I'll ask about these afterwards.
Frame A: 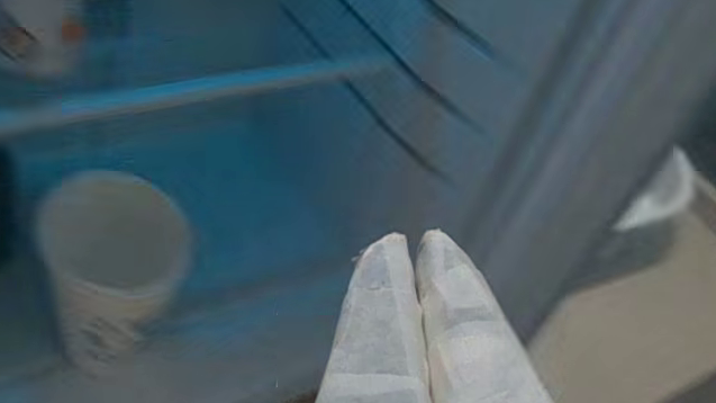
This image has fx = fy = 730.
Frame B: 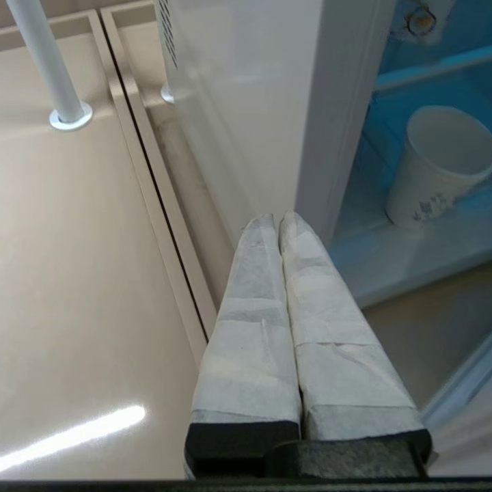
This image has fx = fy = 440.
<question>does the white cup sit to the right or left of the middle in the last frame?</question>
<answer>right</answer>
